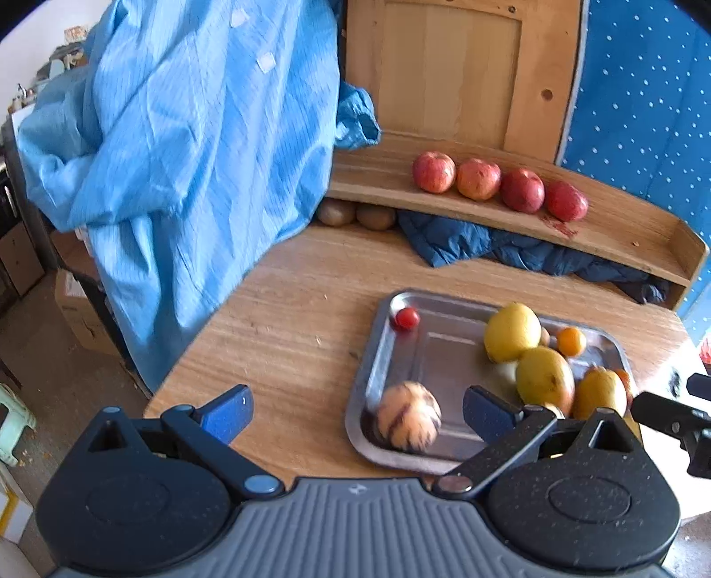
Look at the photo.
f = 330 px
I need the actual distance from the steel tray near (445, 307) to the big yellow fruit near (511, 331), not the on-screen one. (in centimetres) about 8.9 centimetres
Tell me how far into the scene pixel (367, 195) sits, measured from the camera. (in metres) about 0.429 metres
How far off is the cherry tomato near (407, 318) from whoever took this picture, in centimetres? about 32.7 centimetres
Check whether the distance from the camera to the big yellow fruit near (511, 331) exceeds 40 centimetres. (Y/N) N
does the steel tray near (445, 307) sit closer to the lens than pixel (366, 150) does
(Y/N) Y
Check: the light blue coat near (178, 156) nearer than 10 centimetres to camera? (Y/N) N
